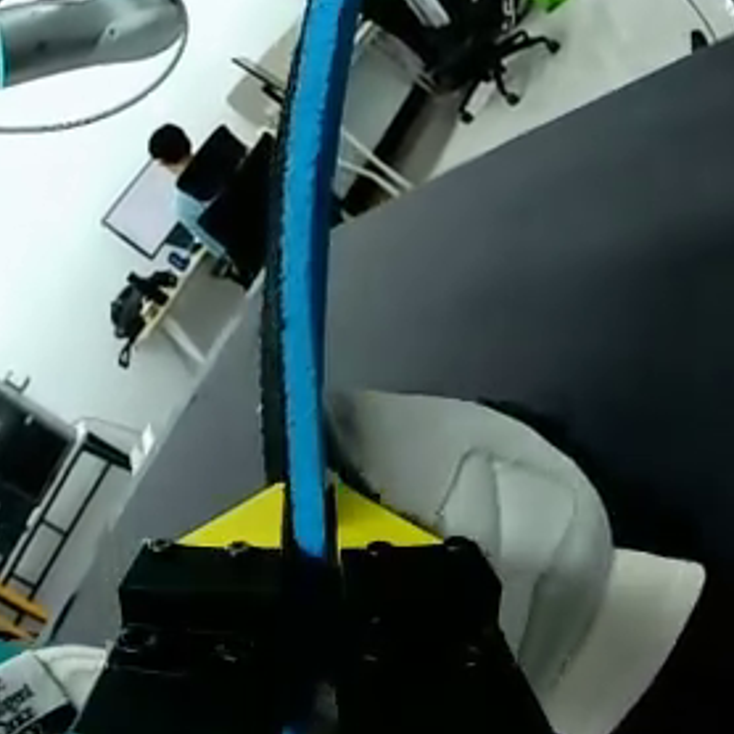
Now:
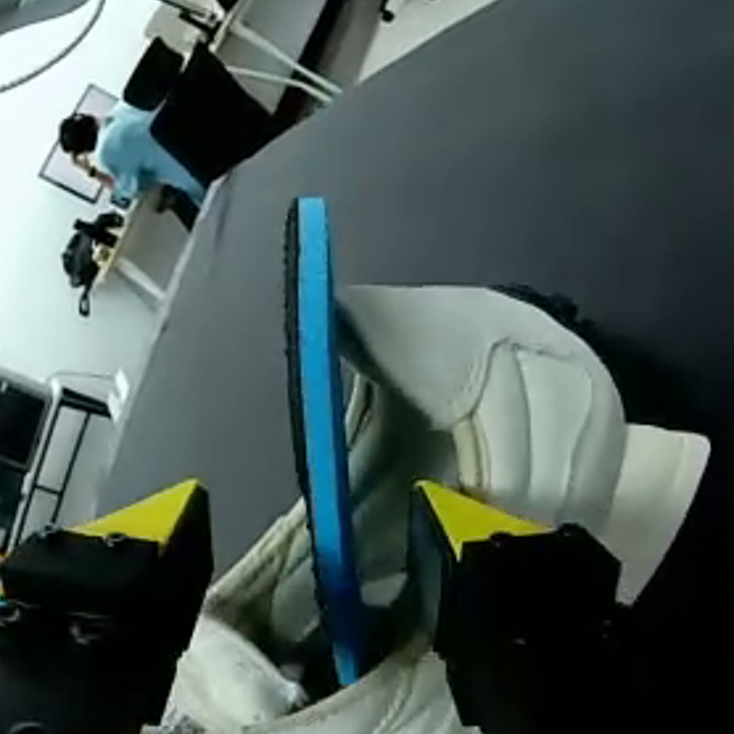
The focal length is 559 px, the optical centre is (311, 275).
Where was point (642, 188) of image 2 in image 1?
[687, 325]
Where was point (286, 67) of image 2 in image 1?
[361, 156]
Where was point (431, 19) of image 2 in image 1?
[508, 125]
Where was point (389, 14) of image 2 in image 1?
[468, 115]
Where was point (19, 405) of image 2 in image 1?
[41, 440]
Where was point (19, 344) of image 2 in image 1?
[52, 382]
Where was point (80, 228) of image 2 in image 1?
[133, 281]
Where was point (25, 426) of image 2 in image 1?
[42, 462]
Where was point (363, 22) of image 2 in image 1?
[441, 121]
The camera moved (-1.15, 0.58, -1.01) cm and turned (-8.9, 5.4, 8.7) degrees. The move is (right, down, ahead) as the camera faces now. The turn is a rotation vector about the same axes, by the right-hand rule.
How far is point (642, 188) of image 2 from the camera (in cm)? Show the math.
Match in image 1: (687, 325)
Lens distortion: too large to triangulate
Estimated depth ≈ 20.3 cm
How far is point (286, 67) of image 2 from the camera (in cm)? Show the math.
Match in image 1: (361, 156)
Lens distortion: too large to triangulate
Estimated depth ≈ 314.1 cm
